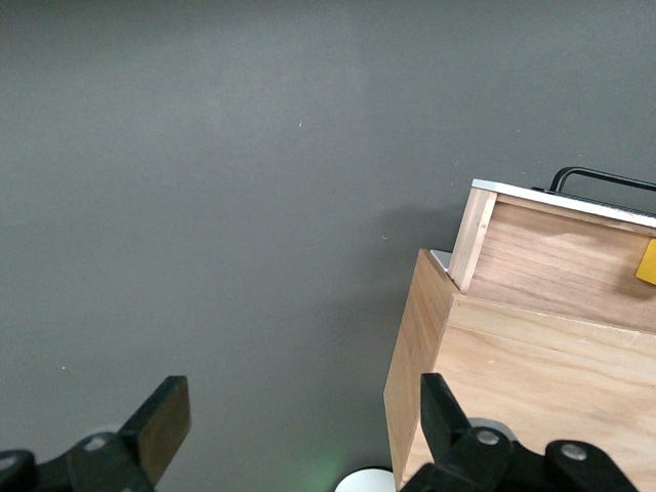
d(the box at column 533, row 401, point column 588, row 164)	35.0 centimeters.
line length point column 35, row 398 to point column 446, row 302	73.7 centimeters.
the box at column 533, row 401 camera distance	41.8 centimeters.
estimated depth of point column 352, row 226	59.7 centimeters.
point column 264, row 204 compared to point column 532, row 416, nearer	Point column 532, row 416.
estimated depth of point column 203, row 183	59.2 centimeters.
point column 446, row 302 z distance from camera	41.7 centimeters.
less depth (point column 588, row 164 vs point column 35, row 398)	Point column 588, row 164.
